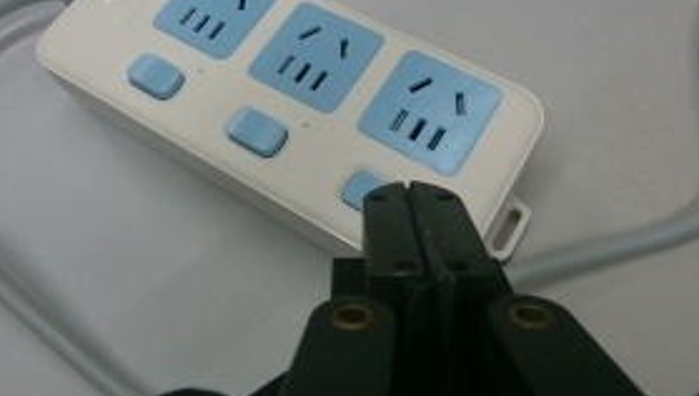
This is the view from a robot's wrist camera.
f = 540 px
Looking through the camera, the power strip at pixel (x=296, y=99) is about 170 mm away.
The distance from the camera to the spot at pixel (x=346, y=274) is 91 mm.
Of the spot at pixel (x=444, y=144) and the spot at pixel (x=422, y=384), the more distant from the viewpoint is the spot at pixel (x=444, y=144).
The z-distance from the camera to the spot at pixel (x=427, y=276) is 82 mm.
Taking depth into account, the power strip at pixel (x=296, y=99) and the spot at pixel (x=427, y=276) are 101 mm apart.
The direct distance between the spot at pixel (x=239, y=241) and the spot at pixel (x=444, y=144) works out to 76 mm.
The actual distance between the spot at pixel (x=670, y=261) and the spot at pixel (x=311, y=327) is close to 145 mm.
Relative to the camera, the spot at pixel (x=311, y=327) sits at a depth of 72 mm.
